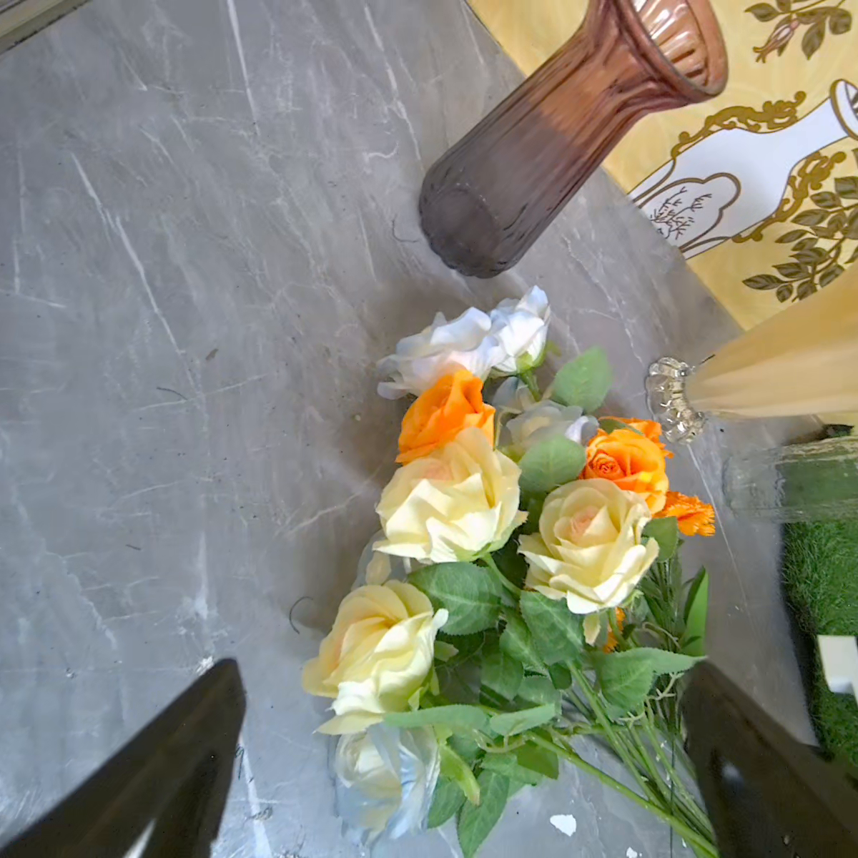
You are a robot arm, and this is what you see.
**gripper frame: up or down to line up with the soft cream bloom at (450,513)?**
Down.

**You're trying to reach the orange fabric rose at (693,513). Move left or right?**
Right.

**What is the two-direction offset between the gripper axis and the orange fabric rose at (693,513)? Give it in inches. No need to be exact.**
Right: 7 inches; down: 5 inches.

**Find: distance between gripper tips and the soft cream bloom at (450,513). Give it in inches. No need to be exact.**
6 inches.

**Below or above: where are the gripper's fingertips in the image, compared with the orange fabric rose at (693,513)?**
Below.

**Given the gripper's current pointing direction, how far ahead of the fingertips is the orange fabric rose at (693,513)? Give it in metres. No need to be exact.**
0.23 metres.

